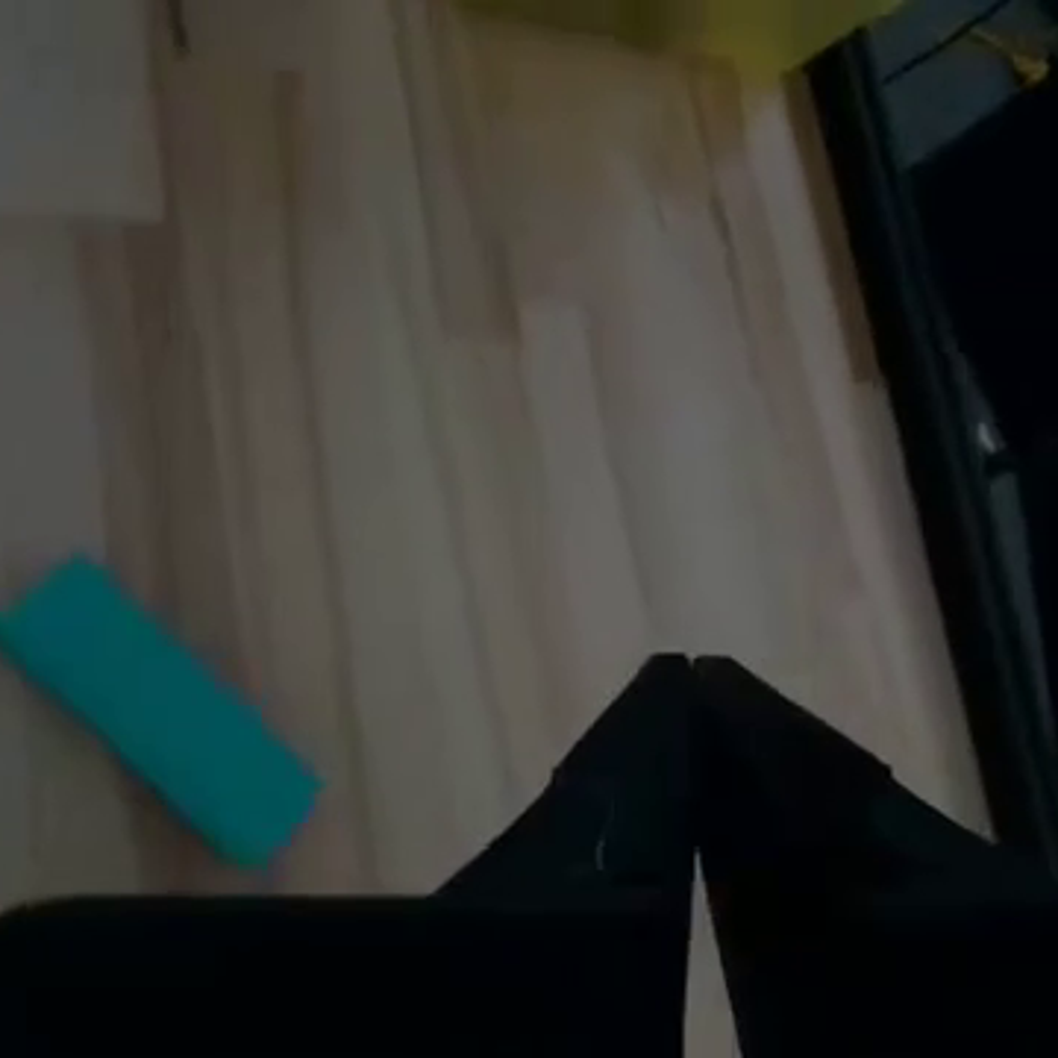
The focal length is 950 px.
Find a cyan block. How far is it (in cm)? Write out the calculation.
Pixel: (151, 712)
Endpoints: (29, 589), (292, 833)
Size in the image = √((292 - 29)² + (833 - 589)²) = 359 px
Real size ≈ 7.6 cm
Depth = focal length · real size / size in the image = 950 · 7.6 / 359 = 20.1 cm
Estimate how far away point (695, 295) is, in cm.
32.7
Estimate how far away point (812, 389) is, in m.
0.35
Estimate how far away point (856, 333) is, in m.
0.37
